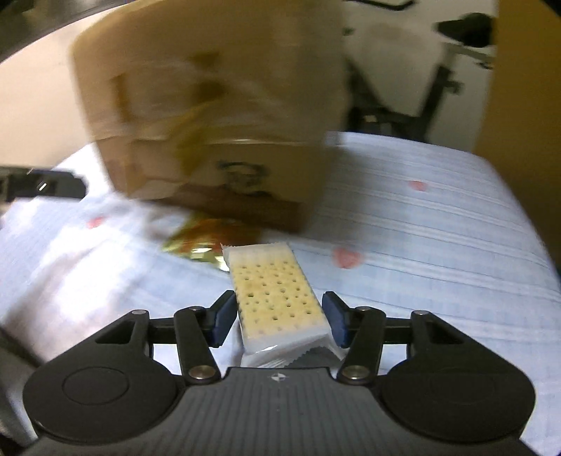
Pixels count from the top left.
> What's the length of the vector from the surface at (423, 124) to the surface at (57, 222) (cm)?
103.6
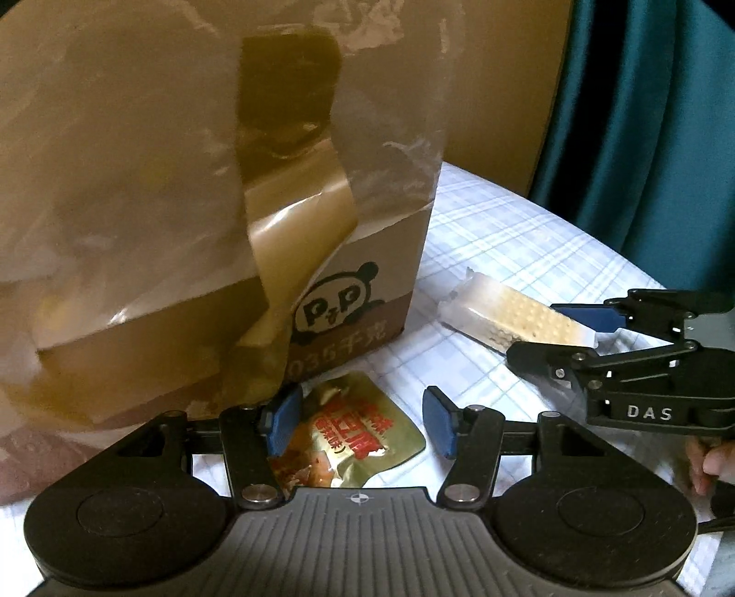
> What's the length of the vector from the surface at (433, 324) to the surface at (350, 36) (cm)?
17.6
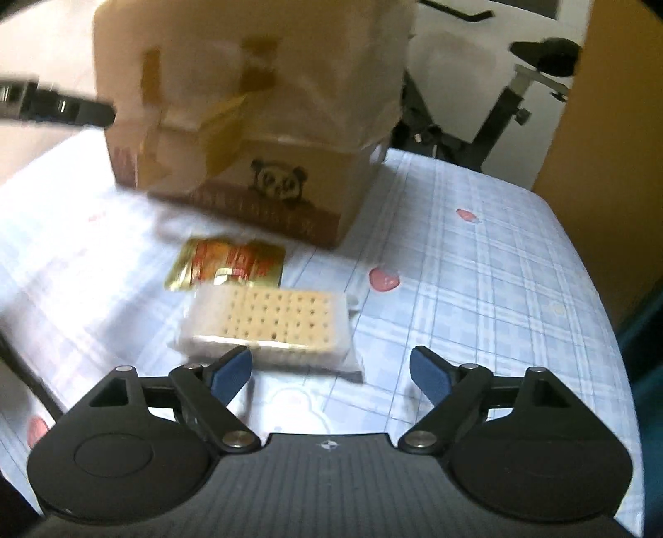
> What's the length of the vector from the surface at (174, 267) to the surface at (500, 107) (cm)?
90.8
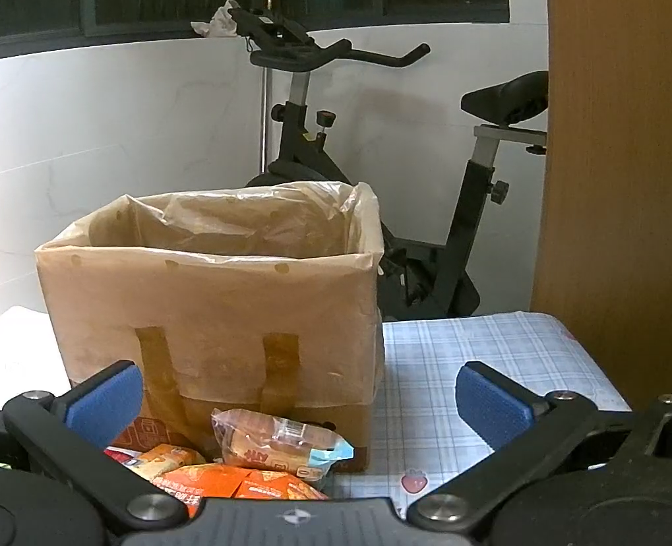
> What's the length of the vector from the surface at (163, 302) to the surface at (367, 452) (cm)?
22.0
